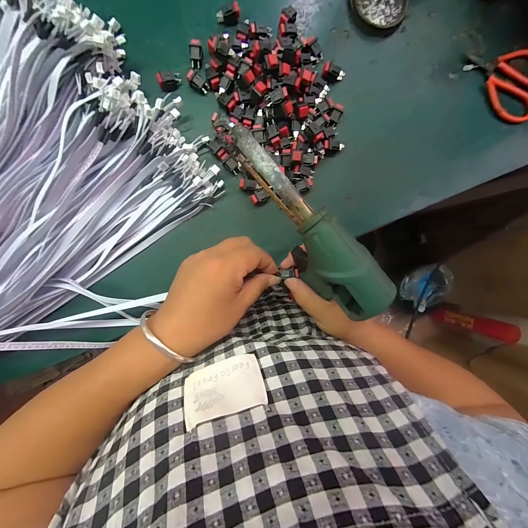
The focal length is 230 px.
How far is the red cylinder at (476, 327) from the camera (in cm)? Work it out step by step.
Opposite edges: (432, 312), (521, 338)
Physical size ≈ 34.3 cm
Apparent size = √((521 - 432)² + (338 - 312)²) = 93 px
Distance from the camera = focal length · physical size / apparent size = 230 · 34.3 / 93 = 84.8 cm
